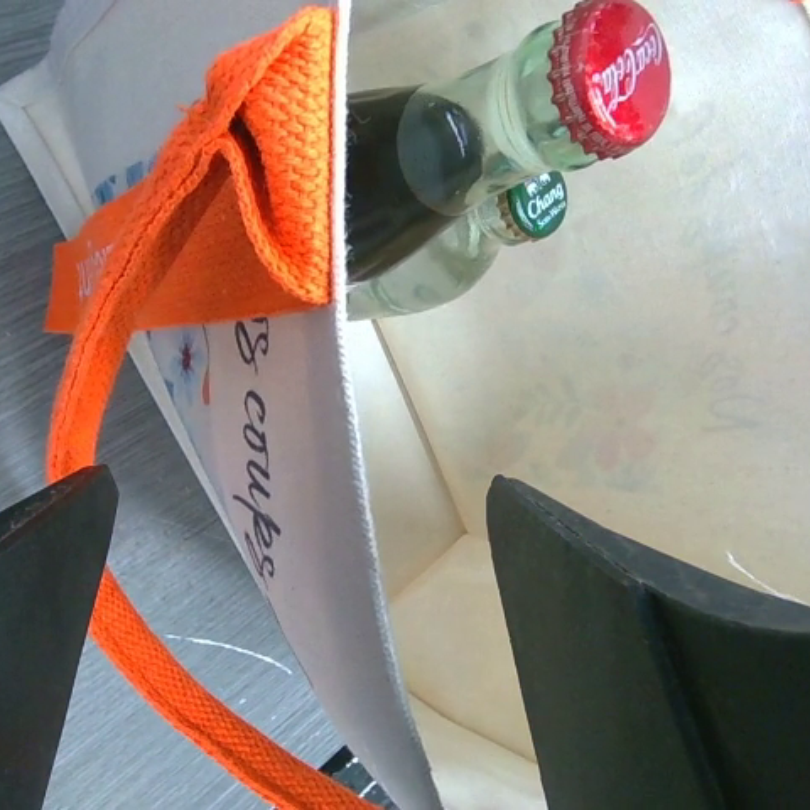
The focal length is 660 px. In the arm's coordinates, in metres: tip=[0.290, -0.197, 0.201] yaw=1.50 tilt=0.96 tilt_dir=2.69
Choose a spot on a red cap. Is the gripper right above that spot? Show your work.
Red cap: at (610, 71)
Spot straight below the gripper: (118, 437)
Gap right in the image ≈ 0.034 m
Gap up in the image ≈ 0.078 m
Image right, in the arm's axes = (cos(yaw), sin(yaw)) = (cos(1.50), sin(1.50)) = (0.071, 0.997)
Image up, in the arm's axes = (-sin(yaw), cos(yaw)) = (-0.997, 0.071)
Move = gap right · image right + gap up · image up = 0.034 · (0.071, 0.997) + 0.078 · (-0.997, 0.071) = (-0.075, 0.039) m
Goal = tip + move = (0.290, -0.197) + (-0.075, 0.039) = (0.215, -0.158) m
Length of the move = √((-0.075)² + 0.039²) = 0.085 m
Lined up (within 0.02 m)? 0.085 ≥ 0.02, so no
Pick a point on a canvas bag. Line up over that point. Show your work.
Canvas bag: at (637, 442)
Spot straight below the gripper: (118, 437)
Gap right in the image ≈ 0.201 m
Gap up in the image ≈ 0.001 m
Image right, in the arm's axes = (cos(yaw), sin(yaw)) = (cos(1.50), sin(1.50)) = (0.071, 0.997)
Image up, in the arm's axes = (-sin(yaw), cos(yaw)) = (-0.997, 0.071)
Move = gap right · image right + gap up · image up = 0.201 · (0.071, 0.997) + 0.001 · (-0.997, 0.071) = (0.013, 0.200) m
Goal = tip + move = (0.290, -0.197) + (0.013, 0.200) = (0.303, 0.003) m
Length of the move = √(0.013² + 0.200²) = 0.200 m
Lined up to begin with (within 0.02 m)? 0.200 ≥ 0.02, so no
